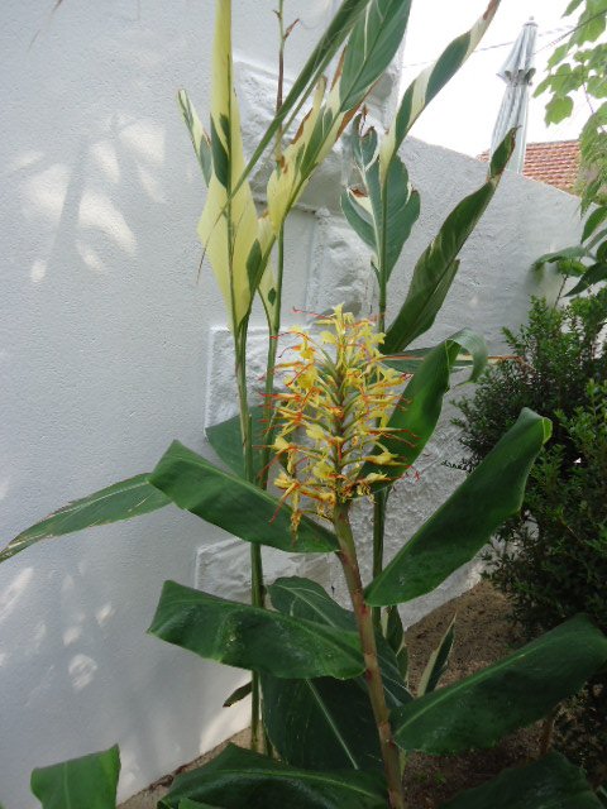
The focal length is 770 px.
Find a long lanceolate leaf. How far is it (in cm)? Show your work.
Location: (275, 785)
Edge pixels: (173, 783), (383, 790)
Apparent size = sqrt((383 - 173)**2 + (790 - 783)**2) = 210 px
Actual size ~ 34.2 cm
Depth = focal length * actual size / apparent size = 770 * 34.2 / 210 = 125.4 cm
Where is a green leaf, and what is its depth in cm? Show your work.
Location: (443, 259)
Edge pixels: (390, 353), (514, 130)
Apparent size = sqrt((514 - 390)**2 + (353 - 130)**2) = 255 px
Actual size ~ 52.5 cm
Depth = focal length * actual size / apparent size = 770 * 52.5 / 255 = 158.5 cm
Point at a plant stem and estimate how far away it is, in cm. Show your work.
Location: (249, 477)
Edge pixels: (242, 329), (257, 750)
Apparent size = sqrt((257 - 242)**2 + (750 - 329)**2) = 421 px
Actual size ~ 89.4 cm
Depth = focal length * actual size / apparent size = 770 * 89.4 / 421 = 163.5 cm
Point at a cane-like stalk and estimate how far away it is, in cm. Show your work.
Location: (342, 463)
Edge pixels: (323, 319), (395, 808)
Apparent size = sqrt((395 - 323)**2 + (808 - 319)**2) = 494 px
Actual size ~ 78.3 cm
Depth = focal length * actual size / apparent size = 770 * 78.3 / 494 = 122.0 cm
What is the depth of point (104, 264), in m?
1.812
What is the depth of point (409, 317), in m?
1.611
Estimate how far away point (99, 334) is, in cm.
183.4
